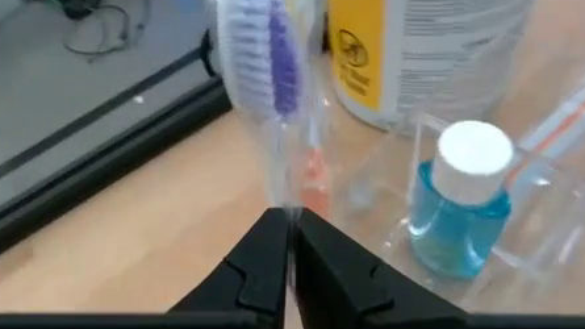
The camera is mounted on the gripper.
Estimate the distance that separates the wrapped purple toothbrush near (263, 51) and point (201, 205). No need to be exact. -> 17 centimetres.
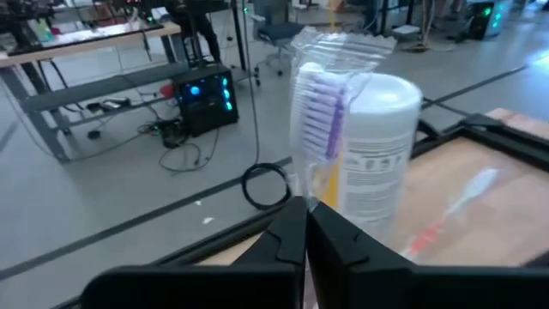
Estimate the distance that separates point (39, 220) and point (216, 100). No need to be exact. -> 148 centimetres.
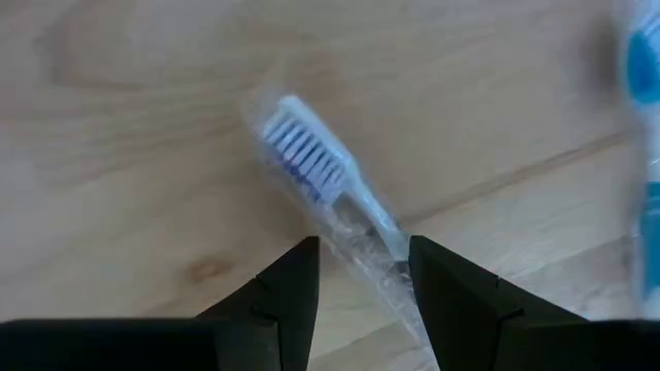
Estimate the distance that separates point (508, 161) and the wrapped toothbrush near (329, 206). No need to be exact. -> 6 centimetres.
